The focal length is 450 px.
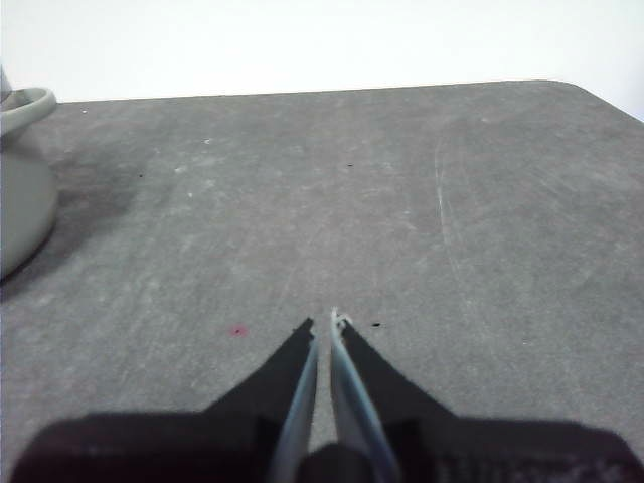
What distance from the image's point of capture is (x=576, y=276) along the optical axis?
1.068 feet

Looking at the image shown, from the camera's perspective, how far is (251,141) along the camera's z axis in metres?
0.559

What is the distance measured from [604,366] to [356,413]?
9.04 inches

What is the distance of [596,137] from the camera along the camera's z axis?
0.533 m

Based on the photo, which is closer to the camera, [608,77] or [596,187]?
[596,187]

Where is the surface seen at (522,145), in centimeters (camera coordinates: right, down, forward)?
(22.0, -10.8, 52.0)

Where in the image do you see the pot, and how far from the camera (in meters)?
(20, 181), 0.326 meters

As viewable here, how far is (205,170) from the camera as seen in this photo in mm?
492

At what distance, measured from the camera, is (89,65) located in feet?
2.244

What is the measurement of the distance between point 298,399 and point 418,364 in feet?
0.629

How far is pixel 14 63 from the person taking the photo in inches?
26.67

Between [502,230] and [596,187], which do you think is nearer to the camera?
[502,230]

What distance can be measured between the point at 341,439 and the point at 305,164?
1.363 feet

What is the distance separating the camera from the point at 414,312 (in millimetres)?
301

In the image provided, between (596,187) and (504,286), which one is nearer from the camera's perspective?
(504,286)

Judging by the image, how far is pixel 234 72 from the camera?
697mm

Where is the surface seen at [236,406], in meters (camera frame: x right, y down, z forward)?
(-0.016, 0.029, 0.080)

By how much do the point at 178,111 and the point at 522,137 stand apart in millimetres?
470
